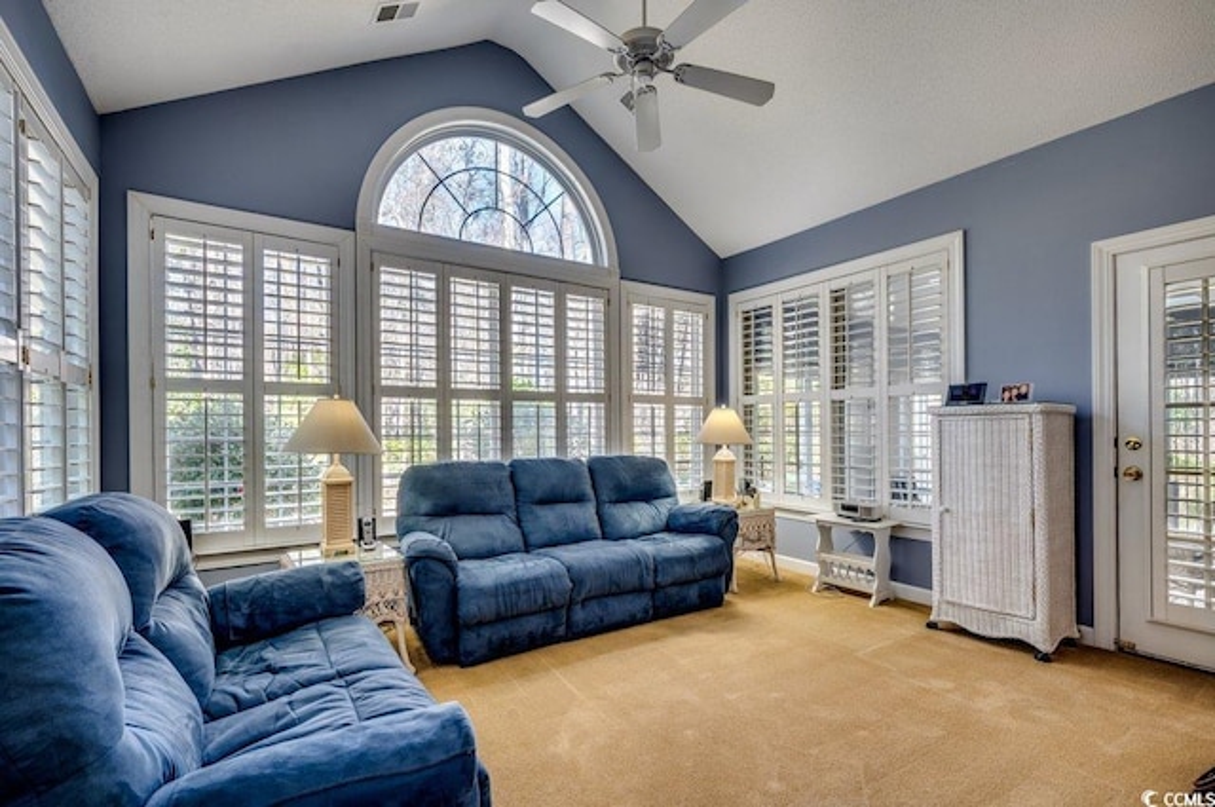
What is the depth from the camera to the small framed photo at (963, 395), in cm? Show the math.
Edges: (946, 395), (986, 393)
Physical size across the line of sight: about 24.2 cm
Size in the image = sqrt((986 - 946)^2 + (395 - 393)^2) = 40 px
Focal length: about 610 px
Depth = focal length * physical size / size in the image = 610 * 24.2 / 40 = 369.1 cm
